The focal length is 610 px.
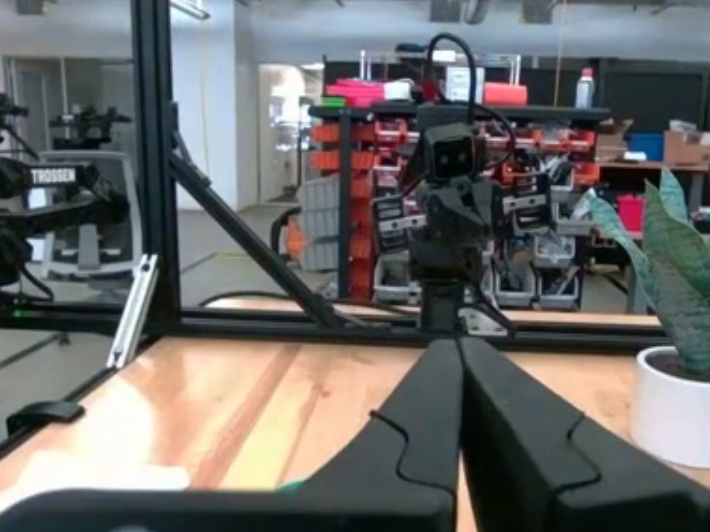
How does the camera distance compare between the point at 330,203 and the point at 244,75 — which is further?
the point at 244,75

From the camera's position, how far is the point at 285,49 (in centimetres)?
495.2

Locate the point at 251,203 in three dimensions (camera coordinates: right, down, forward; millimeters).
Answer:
(-846, -522, 5085)

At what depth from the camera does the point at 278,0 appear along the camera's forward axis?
16.121 ft

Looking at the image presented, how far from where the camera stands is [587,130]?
213.9 centimetres

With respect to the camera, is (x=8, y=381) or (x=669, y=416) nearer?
(x=669, y=416)

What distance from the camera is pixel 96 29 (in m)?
4.865

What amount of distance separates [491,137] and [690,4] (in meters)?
3.265

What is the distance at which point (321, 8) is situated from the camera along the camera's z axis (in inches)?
191.80

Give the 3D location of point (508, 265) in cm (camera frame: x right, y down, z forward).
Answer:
(59.6, -0.4, 230.7)

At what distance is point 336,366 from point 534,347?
25.1cm

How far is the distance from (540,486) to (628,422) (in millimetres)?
572

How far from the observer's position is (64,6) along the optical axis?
15.930 ft

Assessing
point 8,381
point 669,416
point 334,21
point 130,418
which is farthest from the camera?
point 334,21

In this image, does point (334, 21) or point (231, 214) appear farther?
point (334, 21)

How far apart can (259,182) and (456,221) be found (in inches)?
183.51

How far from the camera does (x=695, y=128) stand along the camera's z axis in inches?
133.71

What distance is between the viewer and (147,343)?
2.519 ft

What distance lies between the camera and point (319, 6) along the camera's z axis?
191.78 inches

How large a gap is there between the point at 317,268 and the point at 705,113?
2.470m

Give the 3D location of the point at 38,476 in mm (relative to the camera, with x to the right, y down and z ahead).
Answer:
(-238, 159, 472)

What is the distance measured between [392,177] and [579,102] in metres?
0.795

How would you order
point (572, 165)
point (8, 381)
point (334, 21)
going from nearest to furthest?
point (572, 165)
point (8, 381)
point (334, 21)
